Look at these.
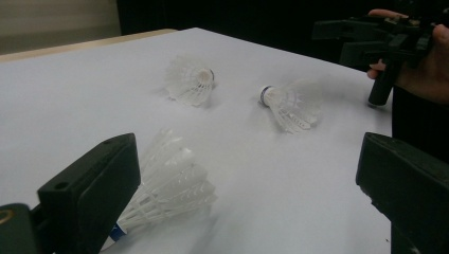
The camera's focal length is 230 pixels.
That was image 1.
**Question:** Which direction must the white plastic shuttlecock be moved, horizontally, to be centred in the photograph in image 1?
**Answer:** left

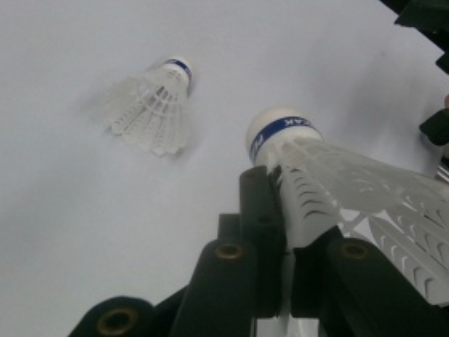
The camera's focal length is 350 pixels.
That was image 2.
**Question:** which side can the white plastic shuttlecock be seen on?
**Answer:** left

